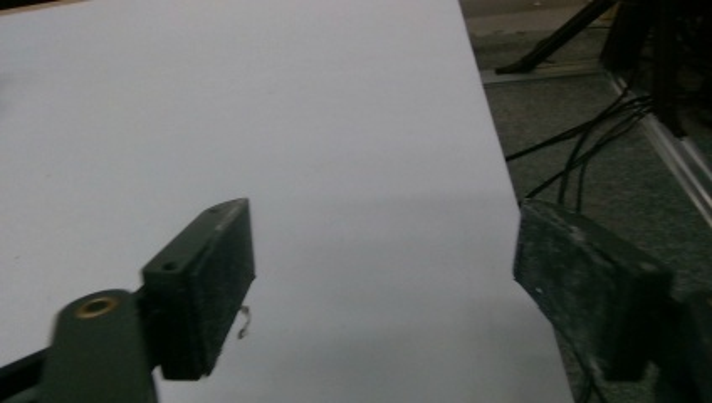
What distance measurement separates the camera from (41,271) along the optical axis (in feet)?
0.52

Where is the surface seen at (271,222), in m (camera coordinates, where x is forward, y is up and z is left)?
(0.153, -0.009, 0.035)

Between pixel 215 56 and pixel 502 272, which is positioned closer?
pixel 502 272

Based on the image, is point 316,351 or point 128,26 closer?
point 316,351

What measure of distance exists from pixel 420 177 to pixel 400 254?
38 mm

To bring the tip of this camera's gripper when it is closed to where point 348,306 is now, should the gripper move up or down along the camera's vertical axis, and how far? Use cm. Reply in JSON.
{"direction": "down", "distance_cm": 2.9}

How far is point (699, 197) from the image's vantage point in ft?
2.30

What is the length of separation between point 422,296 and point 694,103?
3.405 feet

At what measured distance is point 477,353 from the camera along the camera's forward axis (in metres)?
0.11

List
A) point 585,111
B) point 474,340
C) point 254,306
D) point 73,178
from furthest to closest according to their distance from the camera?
1. point 585,111
2. point 73,178
3. point 254,306
4. point 474,340

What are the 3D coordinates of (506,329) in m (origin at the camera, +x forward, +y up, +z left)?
(0.109, -0.039, -0.045)

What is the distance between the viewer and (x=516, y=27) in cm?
107.9

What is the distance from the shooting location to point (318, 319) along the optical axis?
0.12 meters

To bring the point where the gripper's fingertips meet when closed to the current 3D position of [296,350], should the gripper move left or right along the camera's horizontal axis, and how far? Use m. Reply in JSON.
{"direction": "left", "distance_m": 0.028}

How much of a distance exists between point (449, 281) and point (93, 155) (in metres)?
0.21

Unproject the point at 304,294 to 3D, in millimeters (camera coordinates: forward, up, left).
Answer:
(129, -33, 18)

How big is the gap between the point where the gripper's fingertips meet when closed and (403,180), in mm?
46

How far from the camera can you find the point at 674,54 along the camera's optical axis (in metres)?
0.72

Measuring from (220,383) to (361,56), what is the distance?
19.0 centimetres

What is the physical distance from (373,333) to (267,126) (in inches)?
5.00

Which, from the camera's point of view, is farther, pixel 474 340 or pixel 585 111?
pixel 585 111

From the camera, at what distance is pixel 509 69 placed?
3.268 ft

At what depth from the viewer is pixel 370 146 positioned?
171 millimetres

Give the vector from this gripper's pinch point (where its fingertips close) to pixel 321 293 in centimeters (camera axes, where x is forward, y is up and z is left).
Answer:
(1.6, -2.6, 2.1)

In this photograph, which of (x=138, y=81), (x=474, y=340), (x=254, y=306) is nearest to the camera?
(x=474, y=340)

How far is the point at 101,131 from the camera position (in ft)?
0.75

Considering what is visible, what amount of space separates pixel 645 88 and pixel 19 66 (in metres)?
1.15
